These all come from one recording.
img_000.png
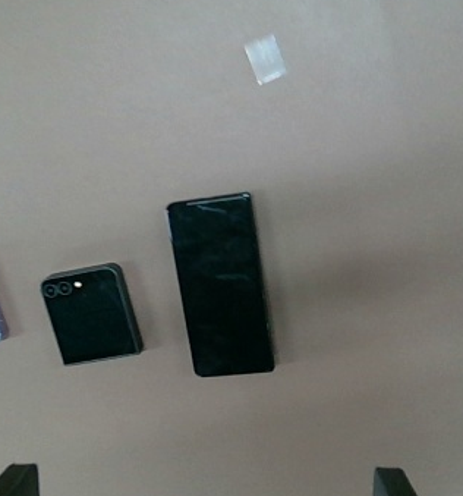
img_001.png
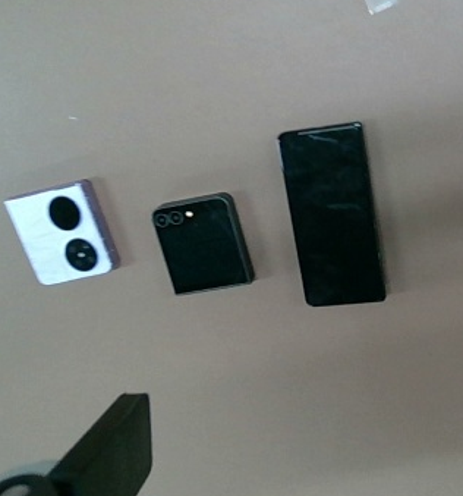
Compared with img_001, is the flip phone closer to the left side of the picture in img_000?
Yes.
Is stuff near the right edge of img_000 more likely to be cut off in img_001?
Yes.
